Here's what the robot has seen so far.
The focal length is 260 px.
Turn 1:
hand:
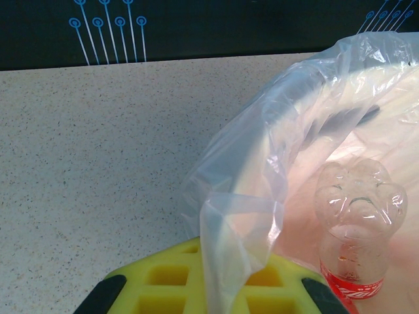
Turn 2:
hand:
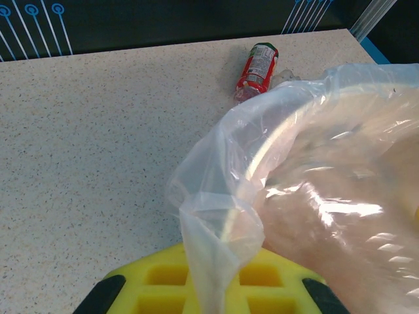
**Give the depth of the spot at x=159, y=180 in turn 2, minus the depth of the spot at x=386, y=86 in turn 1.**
280 mm.

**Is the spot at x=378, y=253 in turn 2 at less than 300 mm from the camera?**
Yes.

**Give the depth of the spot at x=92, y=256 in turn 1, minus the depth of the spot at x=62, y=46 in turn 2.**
-123 mm.

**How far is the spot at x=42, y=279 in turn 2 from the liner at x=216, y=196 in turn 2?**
344 mm.

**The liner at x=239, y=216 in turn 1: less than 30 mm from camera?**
No.

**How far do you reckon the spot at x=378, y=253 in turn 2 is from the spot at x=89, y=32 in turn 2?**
526 mm.

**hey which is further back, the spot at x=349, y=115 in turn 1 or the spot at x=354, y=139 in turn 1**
The spot at x=354, y=139 in turn 1.

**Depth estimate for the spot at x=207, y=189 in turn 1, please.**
70 mm.

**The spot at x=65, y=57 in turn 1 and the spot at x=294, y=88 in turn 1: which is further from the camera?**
The spot at x=65, y=57 in turn 1.

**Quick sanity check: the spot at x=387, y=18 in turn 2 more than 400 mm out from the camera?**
Yes.

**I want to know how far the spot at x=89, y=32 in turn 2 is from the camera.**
457 mm.

